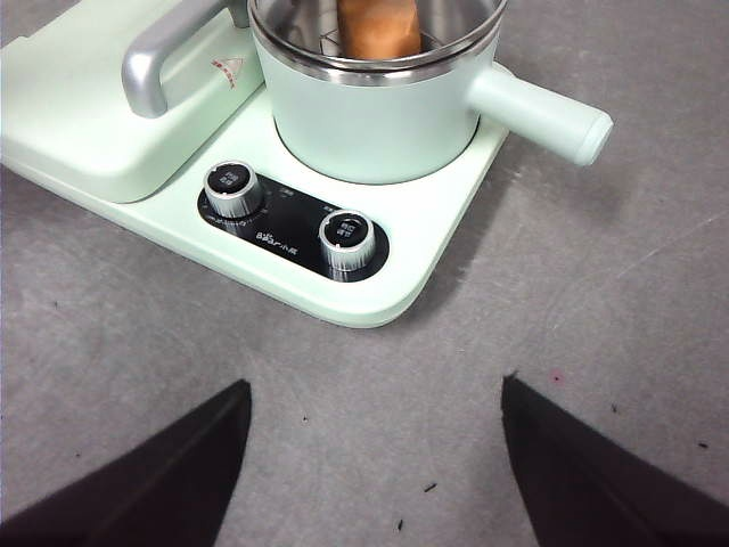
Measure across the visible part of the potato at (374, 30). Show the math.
Real size ≈ 5.2 cm
Edges: (340, 30), (419, 30)
Size in pixels = 419 - 340 = 79 px
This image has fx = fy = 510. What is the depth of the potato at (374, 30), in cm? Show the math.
Depth = focal length × real size / size in pixels = 510 × 5.2 / 79 = 33.6 cm
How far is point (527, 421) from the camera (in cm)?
10.1
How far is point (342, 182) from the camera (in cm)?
35.2
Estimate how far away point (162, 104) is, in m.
0.333
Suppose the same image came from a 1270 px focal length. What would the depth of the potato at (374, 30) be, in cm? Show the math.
Depth = focal length × real size / size in pixels = 1270 × 5.2 / 79 = 83.6 cm
